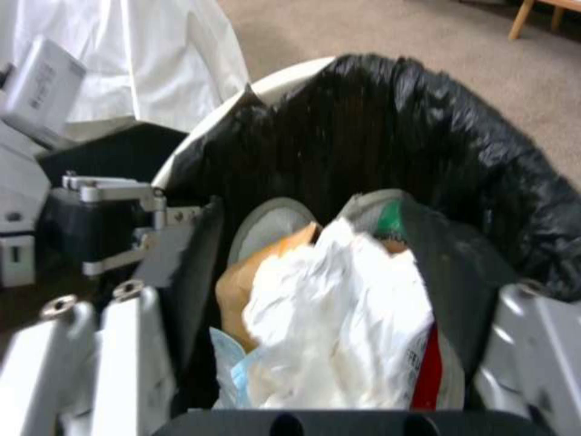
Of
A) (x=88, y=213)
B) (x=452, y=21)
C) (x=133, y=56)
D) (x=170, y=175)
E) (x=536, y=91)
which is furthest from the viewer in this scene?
(x=452, y=21)

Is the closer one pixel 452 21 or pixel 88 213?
pixel 88 213

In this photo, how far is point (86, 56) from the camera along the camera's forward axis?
38.7cm

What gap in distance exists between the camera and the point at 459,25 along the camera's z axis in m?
1.44

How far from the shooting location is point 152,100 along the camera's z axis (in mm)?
401

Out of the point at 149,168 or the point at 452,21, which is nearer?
the point at 149,168

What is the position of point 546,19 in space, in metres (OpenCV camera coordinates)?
(1.138, -0.666, 1.332)

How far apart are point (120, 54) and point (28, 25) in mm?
107

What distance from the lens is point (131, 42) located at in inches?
15.35

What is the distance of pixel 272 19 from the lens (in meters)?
1.88

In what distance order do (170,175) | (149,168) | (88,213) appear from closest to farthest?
(88,213), (170,175), (149,168)

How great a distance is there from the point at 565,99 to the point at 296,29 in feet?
4.16

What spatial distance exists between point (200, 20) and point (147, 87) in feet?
0.43

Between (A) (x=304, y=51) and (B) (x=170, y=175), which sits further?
(A) (x=304, y=51)

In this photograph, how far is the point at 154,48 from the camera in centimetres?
41.0

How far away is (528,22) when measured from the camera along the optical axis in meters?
1.35

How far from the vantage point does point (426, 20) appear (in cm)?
154.1

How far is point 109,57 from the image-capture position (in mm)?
391

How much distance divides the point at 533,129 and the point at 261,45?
126.9cm

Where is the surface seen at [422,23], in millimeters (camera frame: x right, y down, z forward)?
(668, -754, 1523)

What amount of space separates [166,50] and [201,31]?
0.235 feet

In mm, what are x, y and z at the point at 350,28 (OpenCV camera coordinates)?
(311, -773, 1606)

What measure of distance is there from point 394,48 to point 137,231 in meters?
1.43
